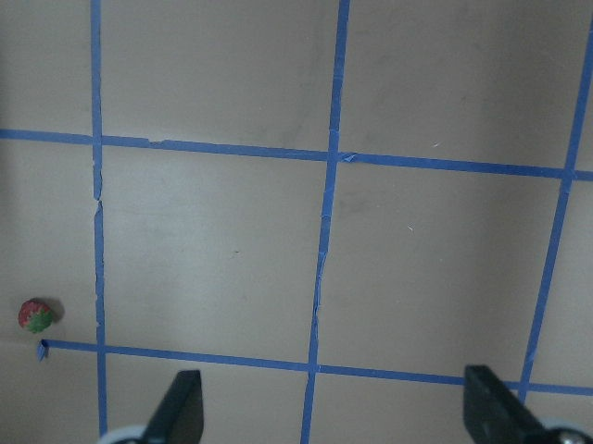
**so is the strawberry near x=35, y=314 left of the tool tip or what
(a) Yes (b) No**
a

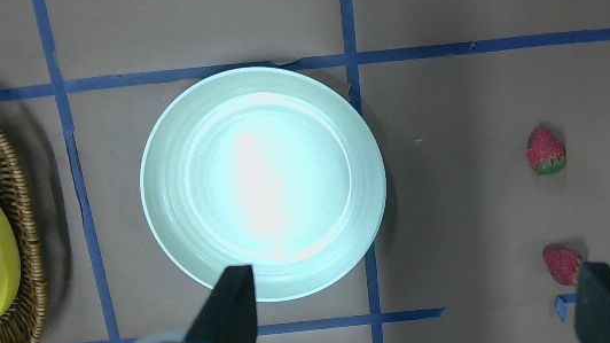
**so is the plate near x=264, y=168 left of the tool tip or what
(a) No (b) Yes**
b

